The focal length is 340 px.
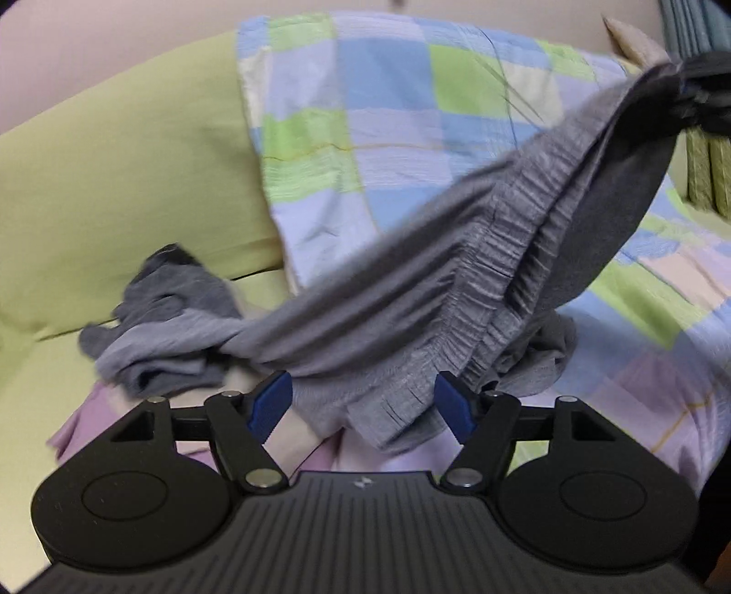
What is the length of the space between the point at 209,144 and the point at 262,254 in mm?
229

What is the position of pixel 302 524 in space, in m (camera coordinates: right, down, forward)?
(-0.011, 0.038, 0.047)

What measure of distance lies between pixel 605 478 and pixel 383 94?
24.08 inches

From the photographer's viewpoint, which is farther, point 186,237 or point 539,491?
point 186,237

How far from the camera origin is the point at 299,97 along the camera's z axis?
487mm

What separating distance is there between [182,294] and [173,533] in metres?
0.519

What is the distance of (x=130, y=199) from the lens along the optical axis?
48.6 cm

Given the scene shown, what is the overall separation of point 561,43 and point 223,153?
0.892 meters

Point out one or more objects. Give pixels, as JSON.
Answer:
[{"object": "grey ribbed knit garment", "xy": [457, 256]}]

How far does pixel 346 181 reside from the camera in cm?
50.7

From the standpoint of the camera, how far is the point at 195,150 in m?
0.496

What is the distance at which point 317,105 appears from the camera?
1.622ft

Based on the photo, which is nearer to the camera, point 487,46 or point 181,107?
point 181,107

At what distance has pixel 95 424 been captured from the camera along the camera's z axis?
0.921 feet

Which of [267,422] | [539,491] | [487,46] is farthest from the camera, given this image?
[487,46]

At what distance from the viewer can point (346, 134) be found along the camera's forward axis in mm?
511

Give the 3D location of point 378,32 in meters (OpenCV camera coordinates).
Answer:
(0.023, -0.502, 0.493)

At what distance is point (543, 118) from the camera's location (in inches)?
23.73
